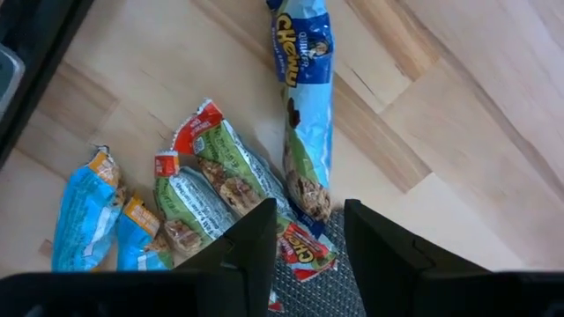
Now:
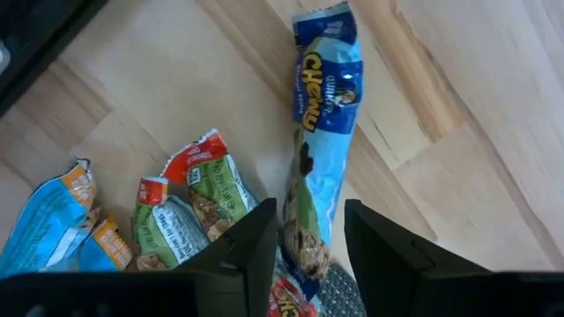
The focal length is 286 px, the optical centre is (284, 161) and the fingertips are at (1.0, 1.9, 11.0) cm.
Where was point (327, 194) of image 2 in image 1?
[318, 141]
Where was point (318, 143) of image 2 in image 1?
[301, 95]
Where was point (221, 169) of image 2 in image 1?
[221, 133]
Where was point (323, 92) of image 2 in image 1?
[298, 48]
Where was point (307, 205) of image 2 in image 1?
[301, 154]
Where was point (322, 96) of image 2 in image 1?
[297, 52]
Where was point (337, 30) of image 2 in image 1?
out of view
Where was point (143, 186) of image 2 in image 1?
[158, 161]
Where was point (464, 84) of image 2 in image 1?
[435, 19]
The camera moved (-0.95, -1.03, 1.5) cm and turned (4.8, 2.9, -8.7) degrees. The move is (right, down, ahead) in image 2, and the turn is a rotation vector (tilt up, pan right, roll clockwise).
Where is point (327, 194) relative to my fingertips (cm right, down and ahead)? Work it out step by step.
In image 1: (318, 141)
Lens distortion: small
With the camera's turn undone = (318, 141) rotated by (-4.8, -2.9, 8.7) degrees = (304, 169)
Disparity in y = 169 - 194 = -25 px
Pixels from centre = 169 - 161 = 8 px
Depth = (focal length * move down - pixels from centre * move ahead) / disparity = (286 * (-1.03) - 8 * 1.5) / (-25) = (-294.58 - 12) / (-25) = -306.58 / (-25) = 12.3 cm
Right of the camera = (x - centre x) * depth / focal length = (327 - 284) * 12.3 / 286 = 1.8 cm
Down from the camera = (y - centre y) * depth / focal length = (194 - 161) * 12.3 / 286 = 1.4 cm
From the fingertips = (right, down, depth) - fingertips = (1.8, 1.4, 12.3) - (1.0, 1.9, 11.0) = (0.8, -0.5, 1.3) cm
Is that point where the fingertips would close? maybe
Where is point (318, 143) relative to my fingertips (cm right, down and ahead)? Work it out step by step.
In image 1: (301, 95)
Lens distortion: small
With the camera's turn undone = (301, 95) rotated by (-4.8, -2.9, 8.7) degrees = (294, 122)
Disparity in x = 294 - 318 = -24 px
Pixels from centre = 294 - 284 = 10 px
Depth = (focal length * move right - pixels from centre * move ahead) / disparity = (286 * (-0.95) - 10 * 1.5) / (-24) = (-271.7 - 15) / (-24) = -286.7 / (-24) = 11.9 cm
Right of the camera = (x - centre x) * depth / focal length = (318 - 284) * 11.9 / 286 = 1.4 cm
Down from the camera = (y - centre y) * depth / focal length = (143 - 161) * 11.9 / 286 = -0.7 cm
From the fingertips = (right, down, depth) - fingertips = (1.4, -0.7, 11.9) - (1.0, 1.9, 11.0) = (0.4, -2.6, 0.9) cm
Is that point where the fingertips would close? no
